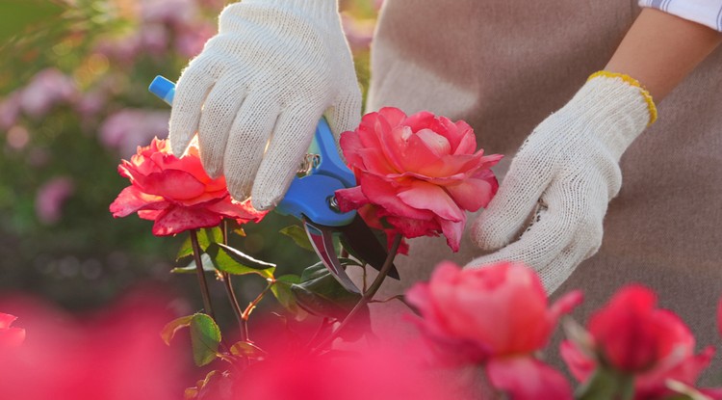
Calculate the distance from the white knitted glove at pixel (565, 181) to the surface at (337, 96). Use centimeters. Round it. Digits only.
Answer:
18
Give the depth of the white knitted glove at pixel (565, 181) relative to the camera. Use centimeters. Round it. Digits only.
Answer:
83
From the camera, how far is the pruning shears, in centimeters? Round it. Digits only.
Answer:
83
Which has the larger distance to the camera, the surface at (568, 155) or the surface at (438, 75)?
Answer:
surface at (438, 75)
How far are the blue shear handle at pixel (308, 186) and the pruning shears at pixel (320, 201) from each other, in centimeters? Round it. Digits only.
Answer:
2
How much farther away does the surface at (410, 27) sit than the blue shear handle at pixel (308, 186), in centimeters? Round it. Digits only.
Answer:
22
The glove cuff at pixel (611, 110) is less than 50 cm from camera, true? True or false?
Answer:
false
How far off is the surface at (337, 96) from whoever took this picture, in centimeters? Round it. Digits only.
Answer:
90
